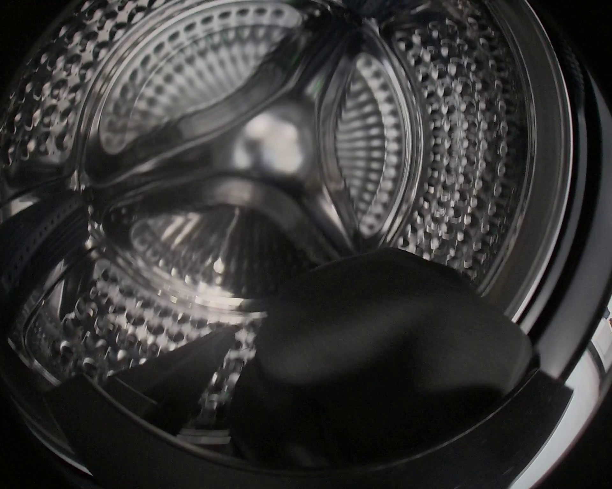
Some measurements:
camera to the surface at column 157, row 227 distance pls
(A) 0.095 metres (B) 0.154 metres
(B)
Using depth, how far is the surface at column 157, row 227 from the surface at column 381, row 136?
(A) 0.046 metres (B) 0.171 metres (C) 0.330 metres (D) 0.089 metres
(C)
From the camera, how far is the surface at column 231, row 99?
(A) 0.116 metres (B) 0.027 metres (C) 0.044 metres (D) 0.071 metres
(A)
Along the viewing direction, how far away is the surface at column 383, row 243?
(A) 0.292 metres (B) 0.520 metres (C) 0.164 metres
(A)
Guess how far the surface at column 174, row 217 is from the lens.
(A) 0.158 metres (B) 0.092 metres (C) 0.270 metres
(A)
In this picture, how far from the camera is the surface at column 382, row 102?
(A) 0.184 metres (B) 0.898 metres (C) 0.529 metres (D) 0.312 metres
(A)
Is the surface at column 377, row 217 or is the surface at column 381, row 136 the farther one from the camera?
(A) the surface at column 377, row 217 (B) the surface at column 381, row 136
(A)
